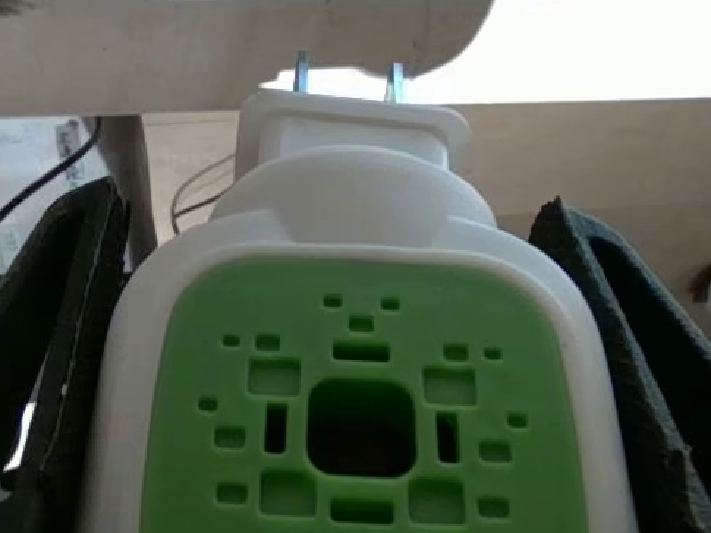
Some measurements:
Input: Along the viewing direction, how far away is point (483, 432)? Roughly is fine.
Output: That's 0.08m.
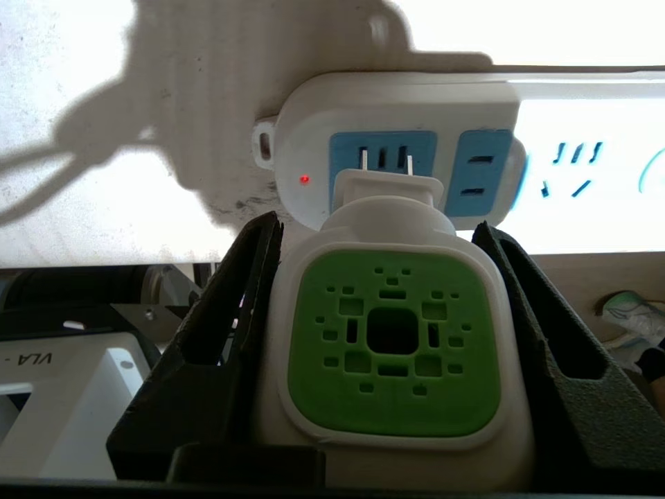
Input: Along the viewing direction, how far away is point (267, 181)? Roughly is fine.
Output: That's 0.17m.
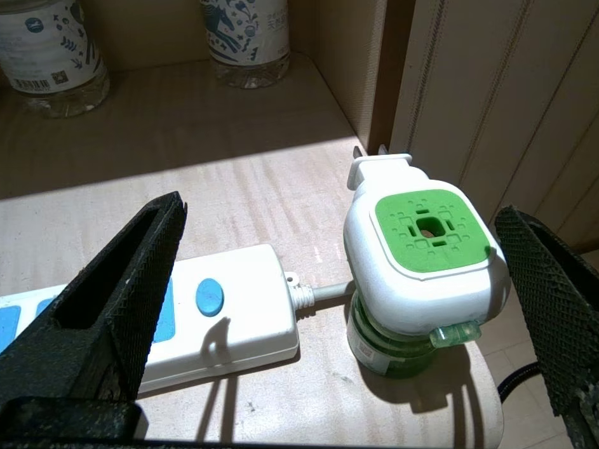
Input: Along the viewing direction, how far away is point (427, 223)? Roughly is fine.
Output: That's 0.15m.
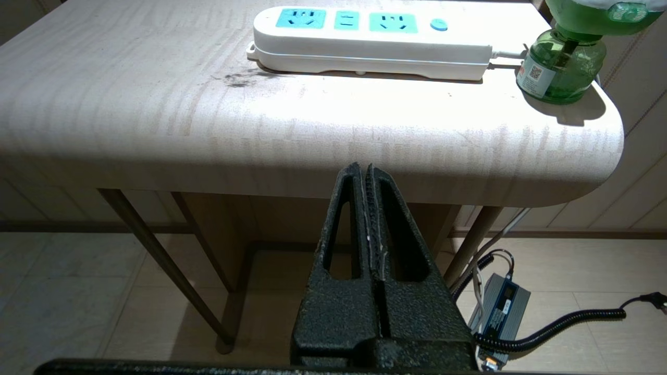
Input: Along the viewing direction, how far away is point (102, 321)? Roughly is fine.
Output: That's 0.85m.
